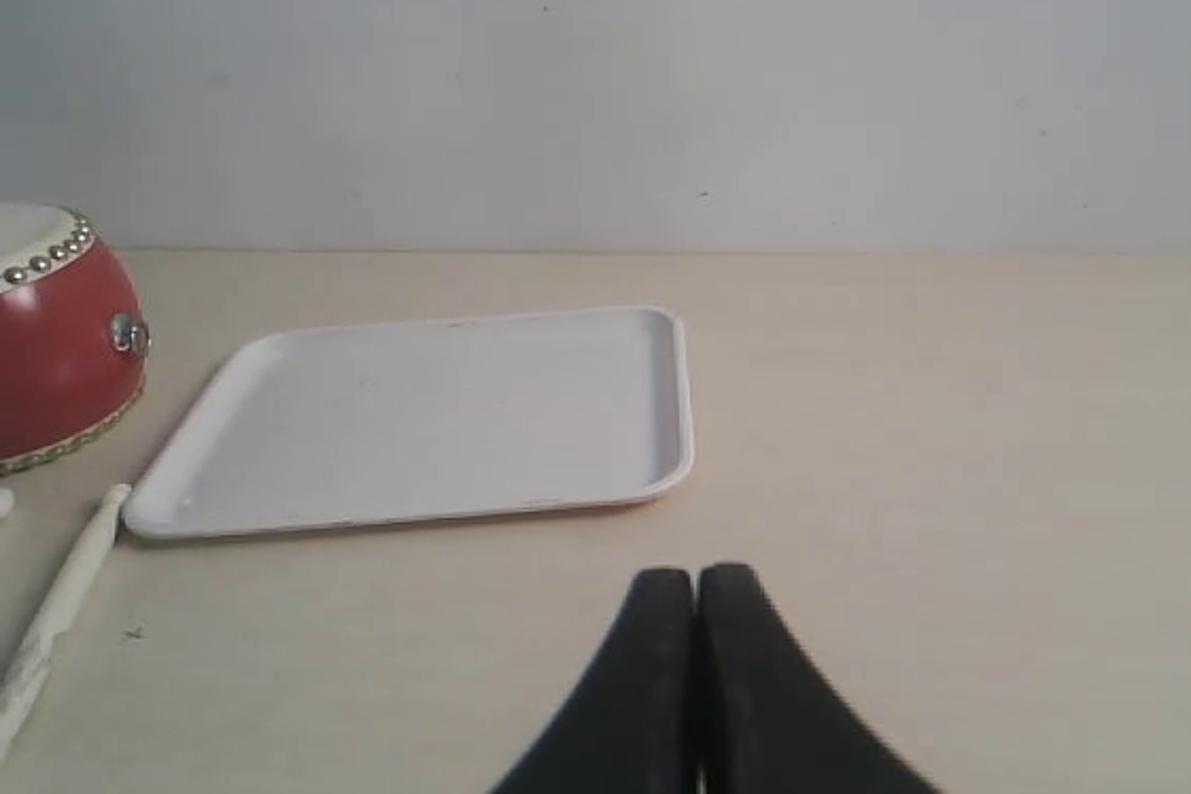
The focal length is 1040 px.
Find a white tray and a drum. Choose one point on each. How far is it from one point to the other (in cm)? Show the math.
White tray: pixel (370, 425), depth: about 54.9 cm
Drum: pixel (73, 330), depth: about 52.5 cm
Gap in the image plane: about 14.8 cm
Depth gap = 54.9 - 52.5 = 2.4 cm
Total distance = sqrt(gap in the image plane^2 + depth gap^2) = sqrt(14.8^2 + 2.4^2) = 15.0 cm
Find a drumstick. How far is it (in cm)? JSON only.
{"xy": [39, 644], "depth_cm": 42.2}
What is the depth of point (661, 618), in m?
0.101
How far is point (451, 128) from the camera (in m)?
0.712
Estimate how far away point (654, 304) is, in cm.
66.1
